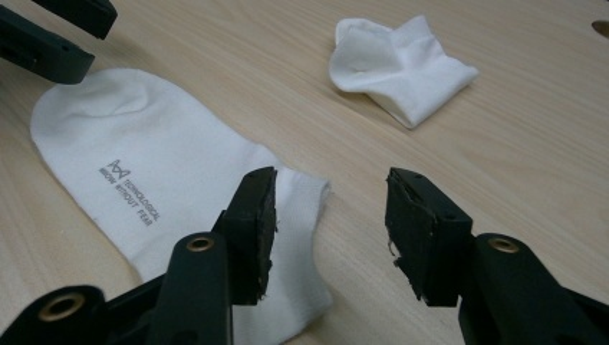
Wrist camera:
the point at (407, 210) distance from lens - 0.083 m
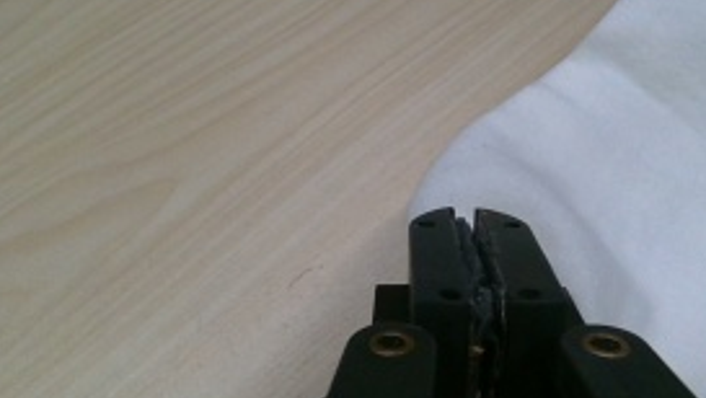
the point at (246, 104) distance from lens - 0.216 m
